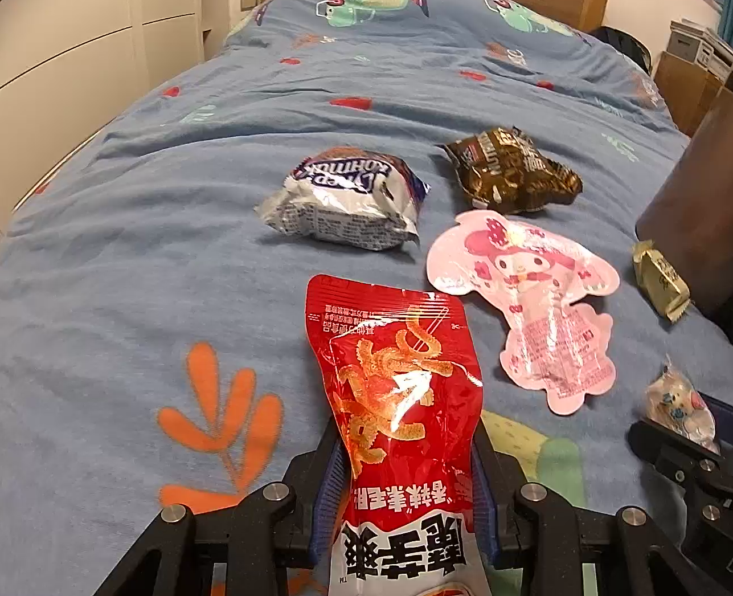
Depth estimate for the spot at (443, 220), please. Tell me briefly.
Estimated at 20 cm.
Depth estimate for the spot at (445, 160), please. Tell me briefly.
Estimated at 25 cm.
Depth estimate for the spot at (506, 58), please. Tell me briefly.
Estimated at 76 cm.
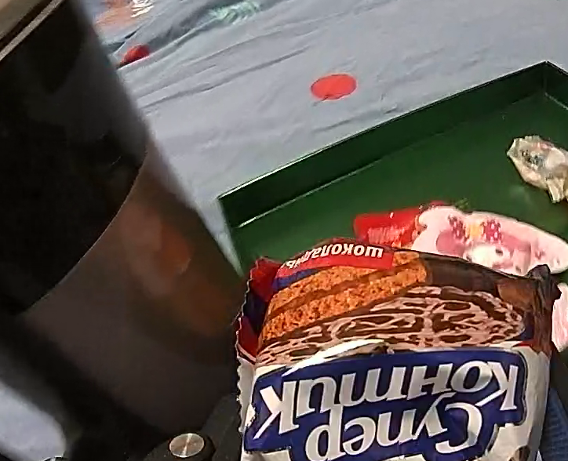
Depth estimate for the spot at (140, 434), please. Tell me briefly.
Estimated at 21 cm.
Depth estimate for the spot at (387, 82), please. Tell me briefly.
Estimated at 44 cm.
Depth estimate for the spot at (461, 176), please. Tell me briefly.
Estimated at 33 cm.
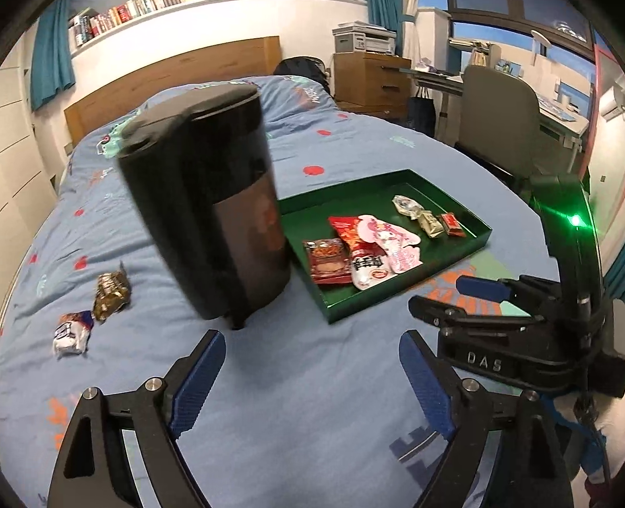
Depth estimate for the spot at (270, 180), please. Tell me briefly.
Estimated at 23 cm.
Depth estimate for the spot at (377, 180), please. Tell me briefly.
Estimated at 45 cm.
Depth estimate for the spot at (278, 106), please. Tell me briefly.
Estimated at 97 cm.
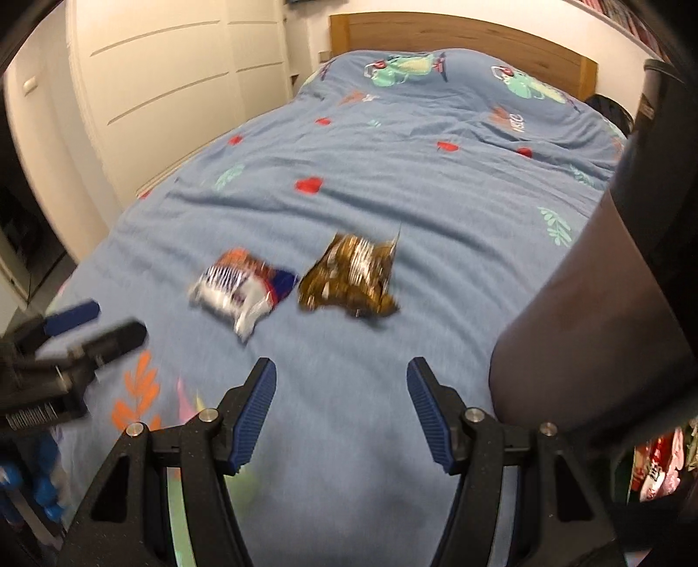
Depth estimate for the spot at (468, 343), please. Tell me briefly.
Estimated at 19 cm.
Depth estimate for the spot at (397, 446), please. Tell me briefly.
Estimated at 15 cm.
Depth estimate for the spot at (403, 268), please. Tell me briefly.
Estimated at 25 cm.
